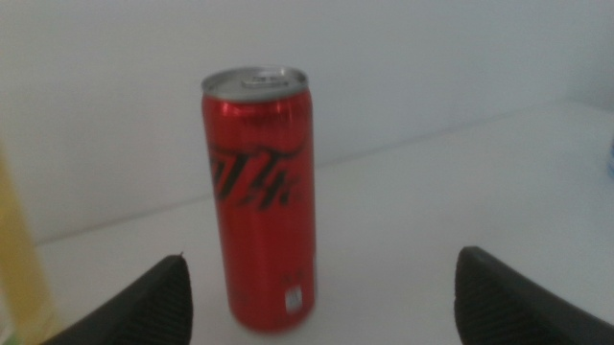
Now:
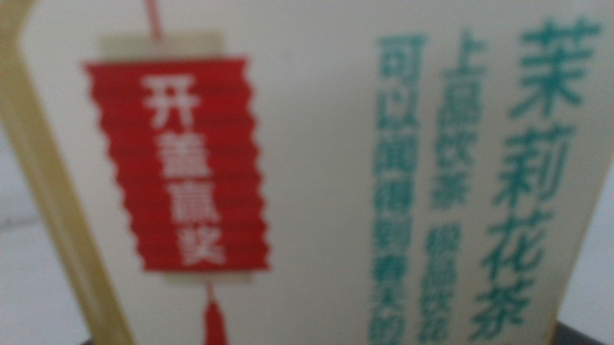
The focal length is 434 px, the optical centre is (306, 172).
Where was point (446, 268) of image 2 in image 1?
moved
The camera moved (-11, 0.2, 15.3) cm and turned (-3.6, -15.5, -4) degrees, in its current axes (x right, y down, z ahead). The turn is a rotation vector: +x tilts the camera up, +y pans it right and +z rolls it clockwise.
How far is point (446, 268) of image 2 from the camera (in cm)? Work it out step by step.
In image 1: it moved, so can't triangulate
Depth by eye ≈ 6.3 cm
